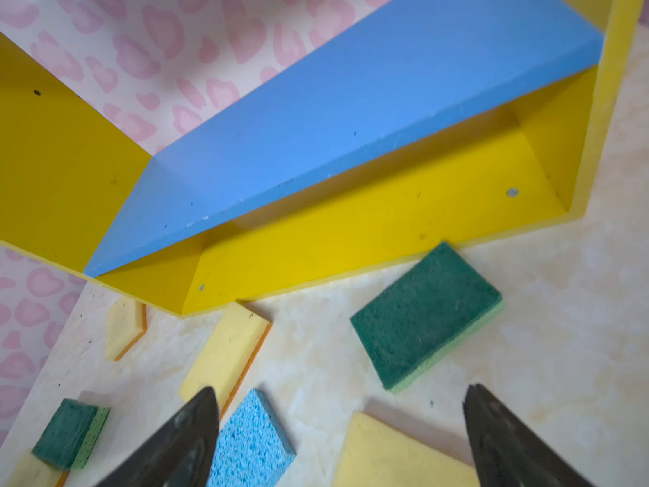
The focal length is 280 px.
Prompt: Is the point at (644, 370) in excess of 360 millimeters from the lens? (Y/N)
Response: N.

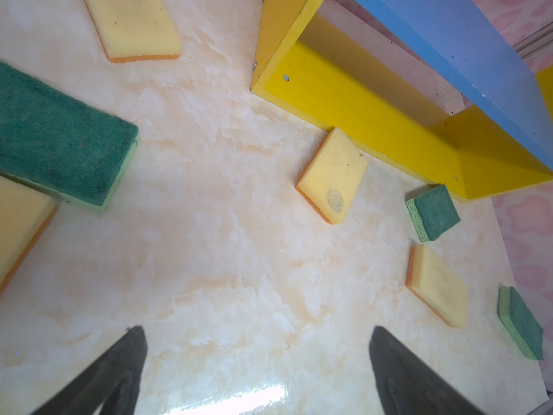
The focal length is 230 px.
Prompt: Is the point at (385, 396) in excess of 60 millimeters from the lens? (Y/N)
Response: Y.

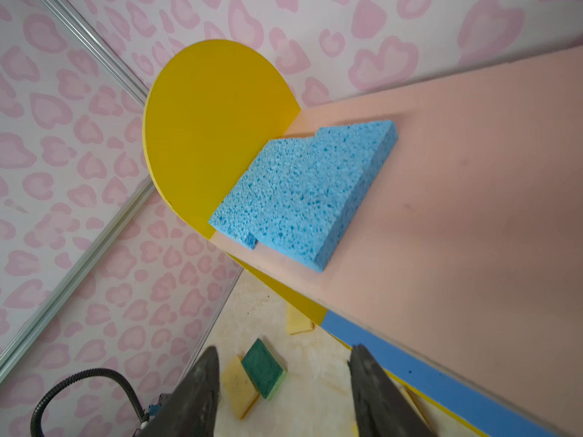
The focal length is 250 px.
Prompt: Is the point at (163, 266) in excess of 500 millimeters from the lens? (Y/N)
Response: Y.

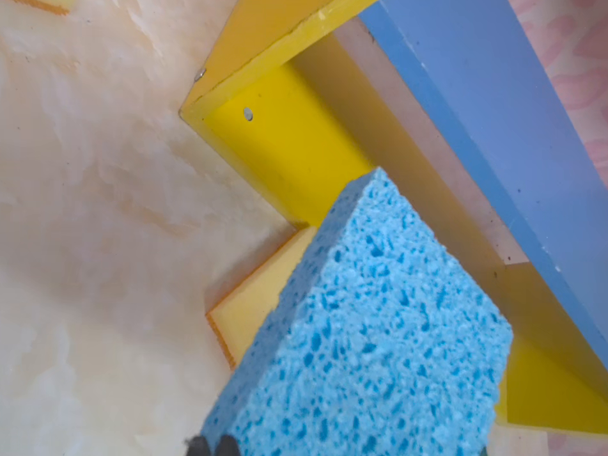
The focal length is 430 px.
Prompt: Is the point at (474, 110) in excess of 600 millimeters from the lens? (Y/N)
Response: N.

